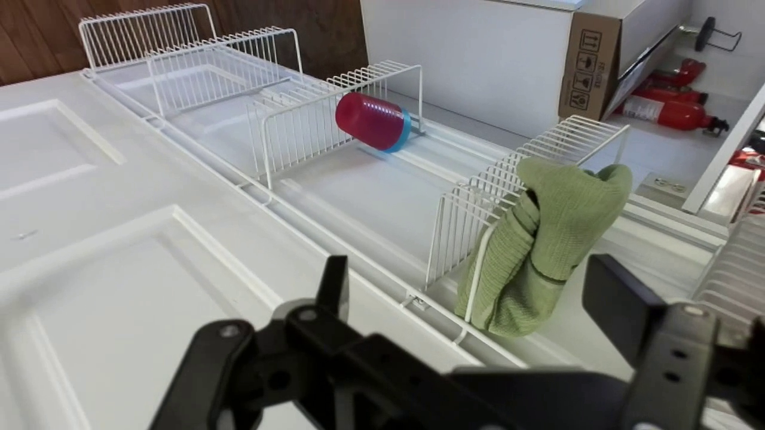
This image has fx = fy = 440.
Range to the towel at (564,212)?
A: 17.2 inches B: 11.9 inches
B
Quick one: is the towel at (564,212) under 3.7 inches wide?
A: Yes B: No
A
